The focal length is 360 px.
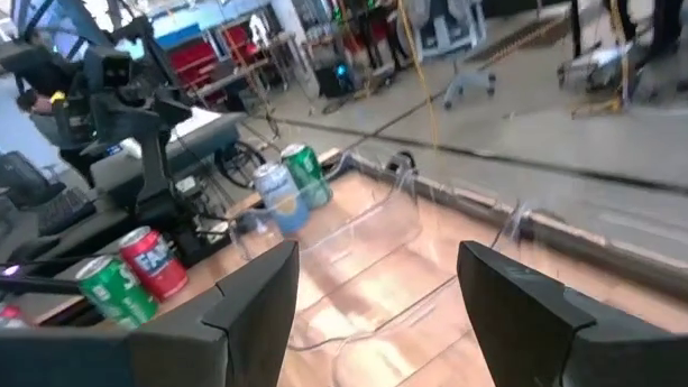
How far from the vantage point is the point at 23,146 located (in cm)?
364.8

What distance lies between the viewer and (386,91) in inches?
190.88

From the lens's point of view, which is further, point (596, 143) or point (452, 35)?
point (452, 35)

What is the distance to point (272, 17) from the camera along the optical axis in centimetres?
486.7

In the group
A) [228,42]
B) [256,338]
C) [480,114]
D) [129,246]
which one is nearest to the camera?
[256,338]

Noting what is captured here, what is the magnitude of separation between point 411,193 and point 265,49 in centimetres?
474.8

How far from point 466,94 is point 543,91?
794 mm

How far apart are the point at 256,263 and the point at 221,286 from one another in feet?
0.045

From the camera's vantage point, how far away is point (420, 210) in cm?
58.2

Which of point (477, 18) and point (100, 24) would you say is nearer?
point (100, 24)

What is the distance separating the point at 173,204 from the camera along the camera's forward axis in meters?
0.652

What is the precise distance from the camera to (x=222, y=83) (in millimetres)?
4592

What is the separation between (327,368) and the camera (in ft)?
1.269

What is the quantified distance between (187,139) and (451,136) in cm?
231.2

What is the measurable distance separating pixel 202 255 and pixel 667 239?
65.60 inches

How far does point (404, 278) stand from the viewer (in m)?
0.461

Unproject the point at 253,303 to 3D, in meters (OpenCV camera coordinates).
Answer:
(-0.017, 0.020, 0.067)

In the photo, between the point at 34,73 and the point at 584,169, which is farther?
the point at 584,169

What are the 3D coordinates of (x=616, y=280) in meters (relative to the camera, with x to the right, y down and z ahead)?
(0.264, 0.085, 0.345)

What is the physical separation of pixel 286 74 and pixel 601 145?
406.9 cm

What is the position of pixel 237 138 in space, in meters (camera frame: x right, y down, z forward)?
(-0.347, -0.179, 1.183)

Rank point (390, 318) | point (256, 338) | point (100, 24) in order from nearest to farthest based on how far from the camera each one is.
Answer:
1. point (256, 338)
2. point (390, 318)
3. point (100, 24)

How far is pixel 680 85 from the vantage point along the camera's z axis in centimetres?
229.2
